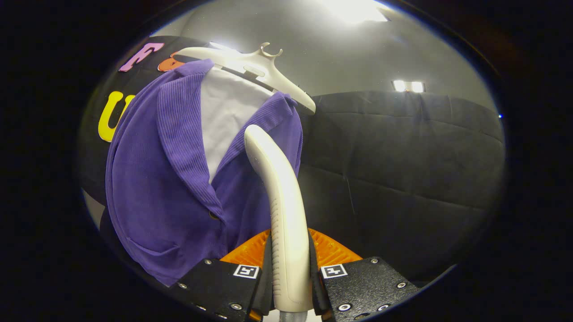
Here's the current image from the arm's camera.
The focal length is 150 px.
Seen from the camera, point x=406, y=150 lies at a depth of 45.0 cm.
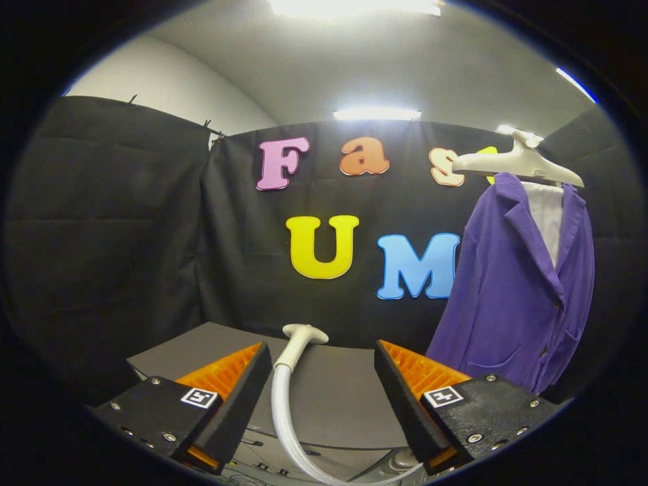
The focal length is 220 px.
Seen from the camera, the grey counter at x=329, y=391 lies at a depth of 28.9 cm.
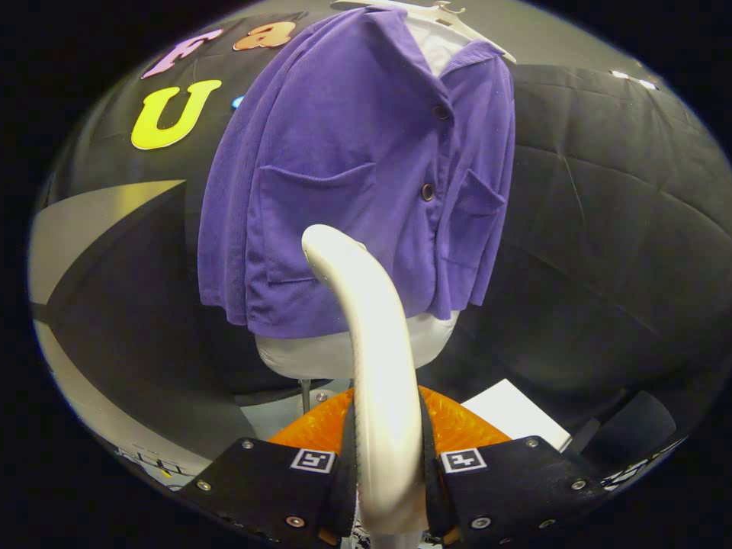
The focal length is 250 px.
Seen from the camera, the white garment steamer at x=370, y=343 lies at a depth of 11.6 cm.
